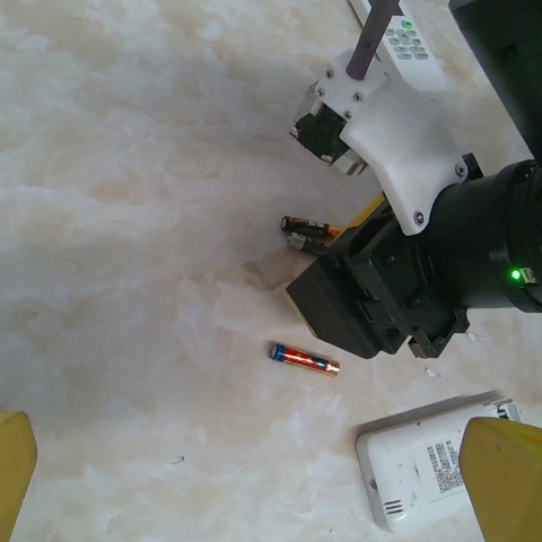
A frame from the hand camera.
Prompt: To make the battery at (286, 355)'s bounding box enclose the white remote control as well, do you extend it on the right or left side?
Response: Right.

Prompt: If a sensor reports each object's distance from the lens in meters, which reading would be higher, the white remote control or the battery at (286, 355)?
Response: The white remote control.

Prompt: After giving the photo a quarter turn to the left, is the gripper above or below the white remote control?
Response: Below.

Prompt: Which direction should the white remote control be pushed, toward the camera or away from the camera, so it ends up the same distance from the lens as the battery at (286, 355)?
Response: Toward the camera.

